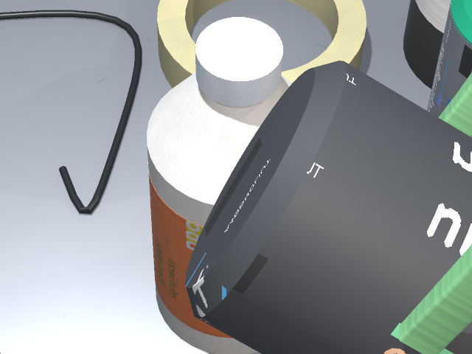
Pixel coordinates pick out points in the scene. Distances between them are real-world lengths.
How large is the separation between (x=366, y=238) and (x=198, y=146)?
0.459 ft

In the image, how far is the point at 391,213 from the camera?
1.024 ft

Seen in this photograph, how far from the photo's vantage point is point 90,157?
0.592 metres

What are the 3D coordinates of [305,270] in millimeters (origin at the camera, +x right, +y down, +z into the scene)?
(17, 23, 312)

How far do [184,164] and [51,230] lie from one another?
14.0cm

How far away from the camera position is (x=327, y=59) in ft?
1.969

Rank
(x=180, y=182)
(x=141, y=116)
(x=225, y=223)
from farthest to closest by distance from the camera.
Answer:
(x=141, y=116) > (x=180, y=182) > (x=225, y=223)

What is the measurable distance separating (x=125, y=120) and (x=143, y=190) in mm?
41

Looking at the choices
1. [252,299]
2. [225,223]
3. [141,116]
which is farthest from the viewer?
[141,116]

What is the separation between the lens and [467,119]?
1.222 feet

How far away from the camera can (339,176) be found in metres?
0.310

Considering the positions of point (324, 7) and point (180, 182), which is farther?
point (324, 7)

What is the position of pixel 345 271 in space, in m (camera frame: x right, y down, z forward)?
(0.027, 0.023, 0.312)

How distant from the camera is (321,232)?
1.015ft

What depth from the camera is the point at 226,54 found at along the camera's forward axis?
0.425 meters

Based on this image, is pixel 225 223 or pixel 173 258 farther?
pixel 173 258

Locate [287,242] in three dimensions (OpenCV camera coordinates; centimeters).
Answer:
(1.3, 1.6, 31.0)

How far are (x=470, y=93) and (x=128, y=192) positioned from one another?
24.5 cm

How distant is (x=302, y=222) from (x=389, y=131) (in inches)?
1.36

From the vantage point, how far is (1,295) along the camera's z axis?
1.786 ft

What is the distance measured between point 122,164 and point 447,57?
0.580 ft

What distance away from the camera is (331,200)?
0.309m

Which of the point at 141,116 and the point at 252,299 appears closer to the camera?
the point at 252,299
